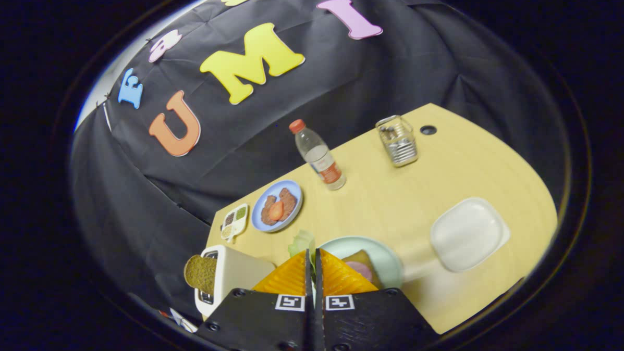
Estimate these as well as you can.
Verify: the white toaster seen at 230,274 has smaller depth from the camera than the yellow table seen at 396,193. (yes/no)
yes
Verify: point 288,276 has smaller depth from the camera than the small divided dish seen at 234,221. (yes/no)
yes
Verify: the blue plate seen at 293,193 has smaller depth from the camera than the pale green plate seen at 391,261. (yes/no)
no
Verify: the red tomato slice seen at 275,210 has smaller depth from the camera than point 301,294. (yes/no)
no
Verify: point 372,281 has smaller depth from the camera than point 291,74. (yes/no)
yes
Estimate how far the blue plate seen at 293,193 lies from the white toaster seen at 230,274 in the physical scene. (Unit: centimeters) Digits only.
35.6
